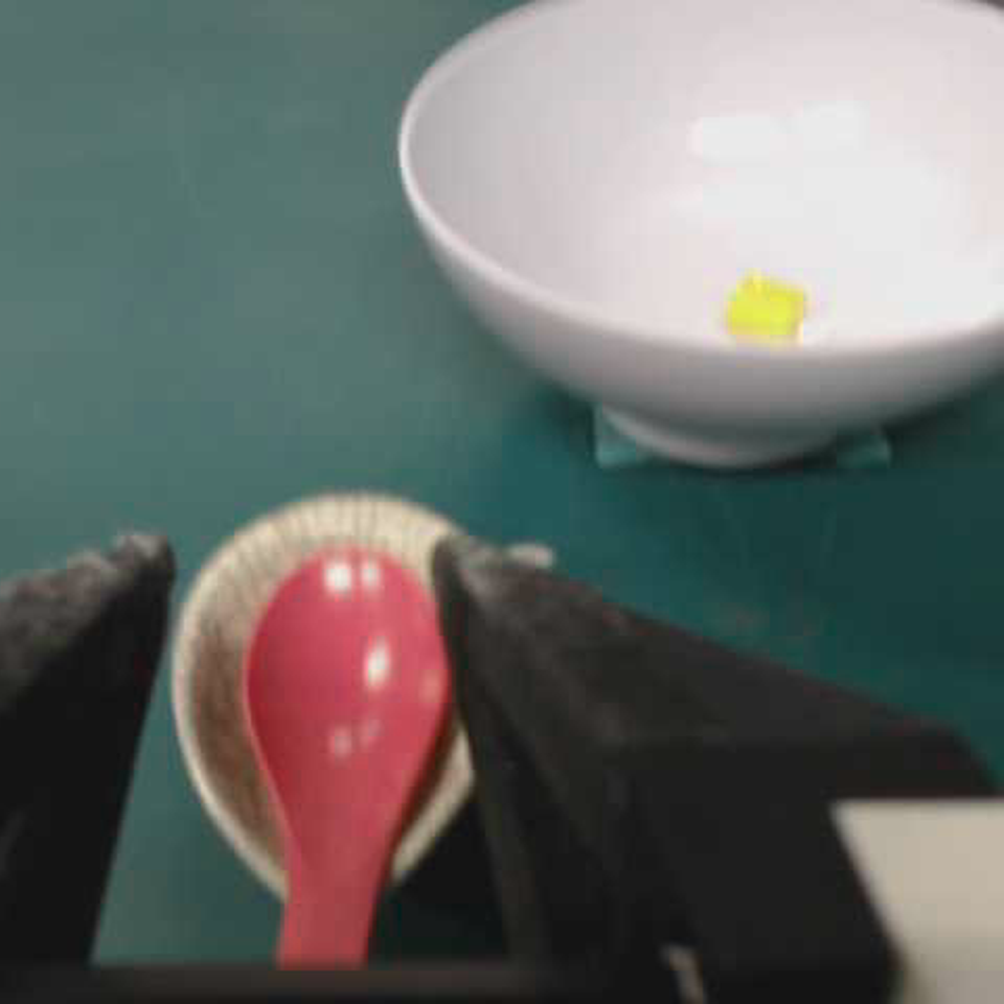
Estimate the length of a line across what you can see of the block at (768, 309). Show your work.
Physical size ≈ 1.8 cm
Edge pixels: (726, 302), (804, 315)
Size in the image = √((804 − 726)² + (315 − 302)²) = 79 px
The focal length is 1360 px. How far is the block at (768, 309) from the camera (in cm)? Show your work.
Depth = focal length × physical size ÷ size in the image = 1360 × 1.8 ÷ 79 = 31.0 cm
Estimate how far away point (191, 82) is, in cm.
47.3
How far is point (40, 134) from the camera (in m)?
0.456
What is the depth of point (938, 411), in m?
0.316
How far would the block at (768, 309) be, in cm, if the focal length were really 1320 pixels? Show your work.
Depth = focal length × physical size ÷ size in the image = 1320 × 1.8 ÷ 79 = 30.1 cm
